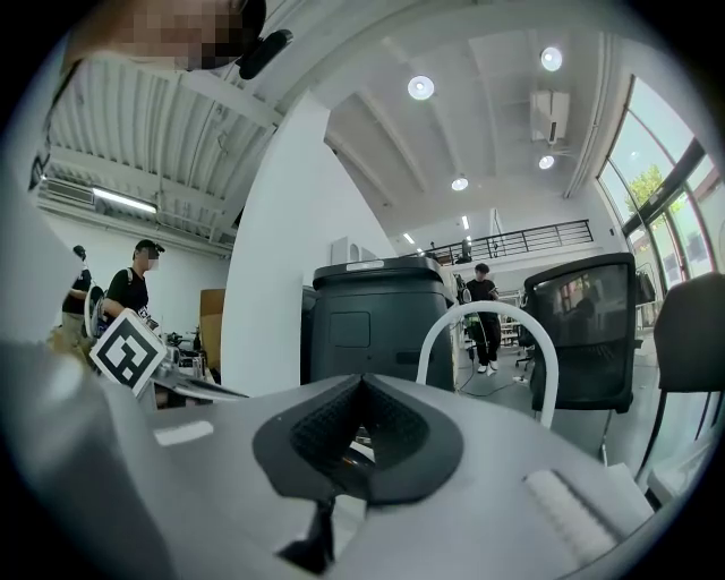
Operator: how far away is pixel (465, 266) from pixel (246, 335)
A: 605.3 cm B: 424.6 cm
Robot: A
Operator: Depth to pixel (250, 254), please.
A: 85.5 cm B: 49.4 cm
Robot: B
Operator: Quick one: depth of pixel (465, 266)?
A: 514.6 cm B: 273.8 cm C: 967.0 cm D: 145.7 cm
Robot: A
Operator: Need depth of pixel (491, 245) from the camera.
A: 242.8 cm B: 533.9 cm
Robot: B
Operator: Guess how far pixel (354, 307) is from the lens.
A: 59.2 cm B: 618.9 cm C: 129.4 cm D: 283.0 cm
Robot: A
Operator: Is pixel (290, 307) farther from the camera than pixel (246, 335)?
A: Yes B: No
Robot: A
Operator: camera to pixel (209, 303) distance pls
A: 111.5 cm B: 51.3 cm C: 242.2 cm D: 525.9 cm
Robot: A
